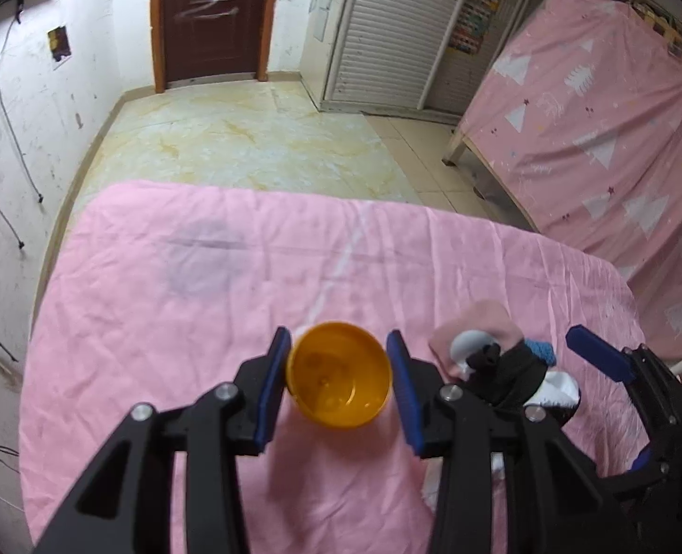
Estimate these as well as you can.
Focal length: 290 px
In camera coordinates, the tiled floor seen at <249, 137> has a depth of 141.3 cm.
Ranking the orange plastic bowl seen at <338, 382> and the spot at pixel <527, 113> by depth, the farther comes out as the spot at pixel <527, 113>.
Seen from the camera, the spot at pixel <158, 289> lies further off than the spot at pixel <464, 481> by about 8.8 cm.
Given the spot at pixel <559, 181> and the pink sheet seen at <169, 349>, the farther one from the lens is the spot at pixel <559, 181>.
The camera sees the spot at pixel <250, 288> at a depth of 14.9 cm.
